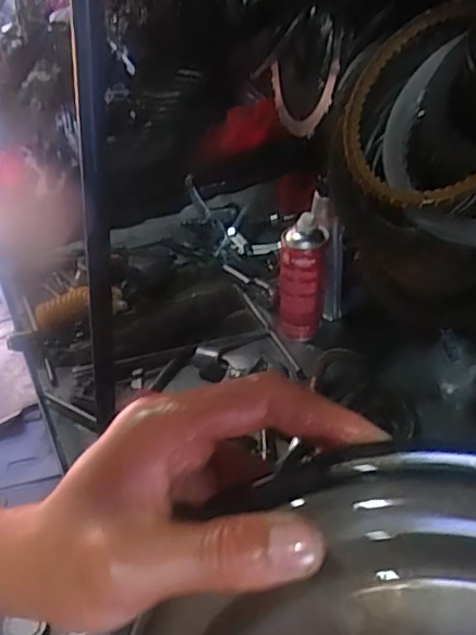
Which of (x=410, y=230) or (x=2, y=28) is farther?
(x=2, y=28)

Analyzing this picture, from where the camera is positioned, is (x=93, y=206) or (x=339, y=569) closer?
(x=339, y=569)

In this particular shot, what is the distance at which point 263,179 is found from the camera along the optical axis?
1.224m

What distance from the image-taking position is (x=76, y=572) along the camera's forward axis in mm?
196

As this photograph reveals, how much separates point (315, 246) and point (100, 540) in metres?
0.698

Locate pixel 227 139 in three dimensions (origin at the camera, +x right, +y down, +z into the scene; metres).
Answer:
(-0.027, -0.345, 1.273)

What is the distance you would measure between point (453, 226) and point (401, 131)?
0.320 feet

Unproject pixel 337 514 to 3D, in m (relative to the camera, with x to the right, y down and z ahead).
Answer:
(0.034, 0.069, 0.210)

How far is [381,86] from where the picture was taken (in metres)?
0.604

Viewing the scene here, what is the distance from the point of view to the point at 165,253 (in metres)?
1.047

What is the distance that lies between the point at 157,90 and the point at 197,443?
4.665ft

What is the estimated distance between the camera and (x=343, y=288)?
973mm

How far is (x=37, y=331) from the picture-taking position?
899mm

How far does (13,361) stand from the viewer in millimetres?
1966

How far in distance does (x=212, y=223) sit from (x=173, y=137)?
7.46 inches

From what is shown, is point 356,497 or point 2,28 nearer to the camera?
point 356,497

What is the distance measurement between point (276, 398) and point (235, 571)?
0.061 metres

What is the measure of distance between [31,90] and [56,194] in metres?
0.425

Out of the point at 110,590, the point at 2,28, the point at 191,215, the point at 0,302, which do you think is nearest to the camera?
the point at 110,590

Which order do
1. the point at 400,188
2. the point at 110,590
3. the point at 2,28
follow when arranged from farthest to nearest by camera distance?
the point at 2,28
the point at 400,188
the point at 110,590

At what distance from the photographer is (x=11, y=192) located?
128.4 centimetres

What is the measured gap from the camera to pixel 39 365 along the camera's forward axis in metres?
0.862

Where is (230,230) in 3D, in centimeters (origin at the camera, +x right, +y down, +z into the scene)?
(-1.7, -14.6, 109.7)
